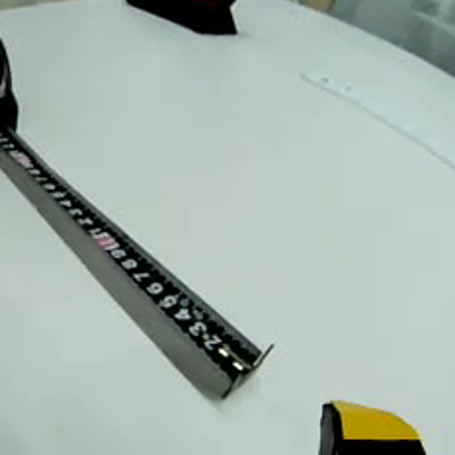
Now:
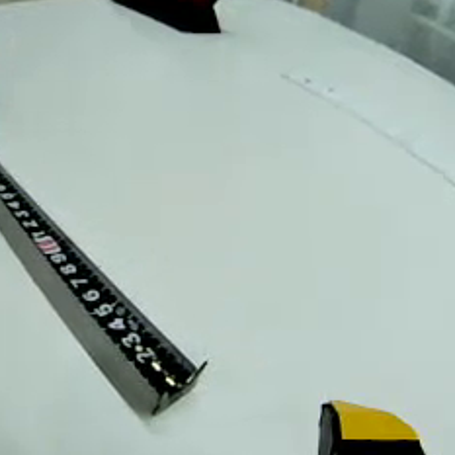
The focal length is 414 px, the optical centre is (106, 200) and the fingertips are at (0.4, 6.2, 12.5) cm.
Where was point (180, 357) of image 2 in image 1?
[245, 342]
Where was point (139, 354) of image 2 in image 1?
[207, 342]
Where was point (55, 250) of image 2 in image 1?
[114, 246]
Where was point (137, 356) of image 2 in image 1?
[206, 343]
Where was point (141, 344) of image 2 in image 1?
[207, 332]
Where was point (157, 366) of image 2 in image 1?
[224, 352]
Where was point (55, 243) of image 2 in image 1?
[113, 239]
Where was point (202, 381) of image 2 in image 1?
[265, 365]
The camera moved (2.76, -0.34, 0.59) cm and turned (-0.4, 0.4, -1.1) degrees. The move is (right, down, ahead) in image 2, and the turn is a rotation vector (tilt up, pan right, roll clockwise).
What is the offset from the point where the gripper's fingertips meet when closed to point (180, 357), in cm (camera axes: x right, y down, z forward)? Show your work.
In image 1: (245, 342)
Lens distortion: too large to triangulate
Depth ≈ 16.4 cm
Right of the camera ≈ 3.1 cm
Down from the camera ≈ 6.6 cm
From the fingertips = (right, down, depth) - fingertips = (3.1, 6.6, 16.4) - (0.4, 6.2, 12.5) = (2.7, 0.4, 3.9) cm
Is that point where the fingertips would close? no
